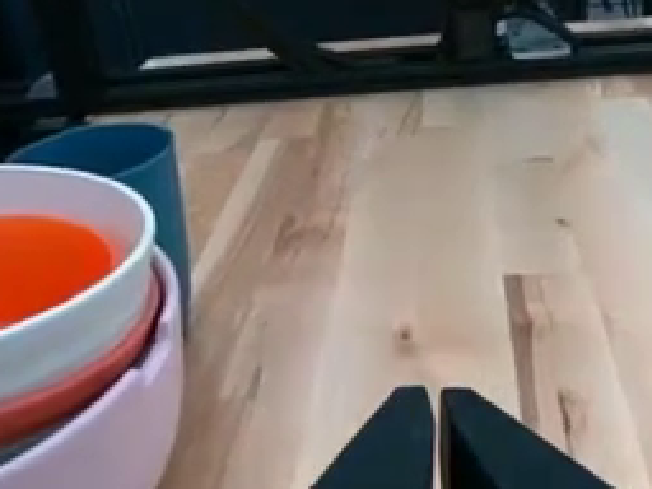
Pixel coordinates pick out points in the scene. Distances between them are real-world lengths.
Query: how far apart the point at 505,100 and the point at 520,26
Result: 4.3 in.
Query: Can you tell me which is farther away, the point at 520,26 or the point at 334,159?
Result: The point at 520,26.
Query: Depth to the point at 120,309, please.
Result: 9.7 in.
Query: Which of the point at 248,235 and the point at 148,380 is at the front, depth-wise?
Result: The point at 148,380.
